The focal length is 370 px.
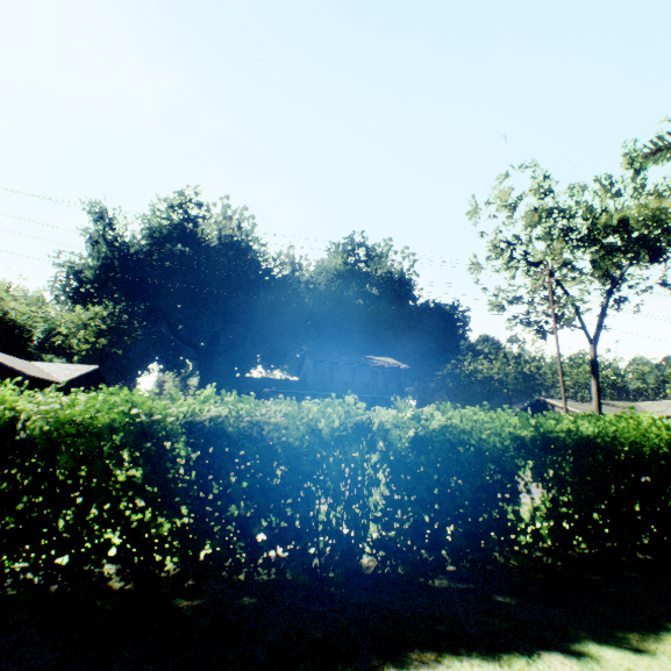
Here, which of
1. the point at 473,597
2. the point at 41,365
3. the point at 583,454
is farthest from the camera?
the point at 41,365

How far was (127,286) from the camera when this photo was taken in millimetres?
51903

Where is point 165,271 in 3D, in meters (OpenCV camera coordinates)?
(-22.85, -8.71, 50.87)

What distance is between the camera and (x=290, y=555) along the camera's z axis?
3633mm

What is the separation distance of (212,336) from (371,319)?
81.0 ft

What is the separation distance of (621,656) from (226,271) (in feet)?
168

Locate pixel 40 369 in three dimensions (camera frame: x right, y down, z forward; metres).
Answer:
(-24.44, 2.75, 31.82)

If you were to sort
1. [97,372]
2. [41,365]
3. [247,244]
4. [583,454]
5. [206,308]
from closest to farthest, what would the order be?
[583,454], [41,365], [97,372], [206,308], [247,244]

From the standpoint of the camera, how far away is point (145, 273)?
56.2m

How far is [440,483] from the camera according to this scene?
4.09 metres

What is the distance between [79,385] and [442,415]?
37649mm

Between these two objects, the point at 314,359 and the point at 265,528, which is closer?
the point at 265,528

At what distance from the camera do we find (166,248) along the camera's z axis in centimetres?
4639

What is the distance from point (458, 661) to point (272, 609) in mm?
1566

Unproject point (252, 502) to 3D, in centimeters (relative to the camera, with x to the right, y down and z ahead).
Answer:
(-77, 156, 355)

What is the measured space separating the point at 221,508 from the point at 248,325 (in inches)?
2107

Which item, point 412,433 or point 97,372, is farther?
point 97,372

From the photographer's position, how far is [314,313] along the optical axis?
217 feet

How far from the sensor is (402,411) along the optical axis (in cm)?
407

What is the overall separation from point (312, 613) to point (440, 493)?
5.52 feet

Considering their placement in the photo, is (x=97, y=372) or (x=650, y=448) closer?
(x=650, y=448)

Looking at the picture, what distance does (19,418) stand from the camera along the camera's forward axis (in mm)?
3424

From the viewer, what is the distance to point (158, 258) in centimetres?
4830
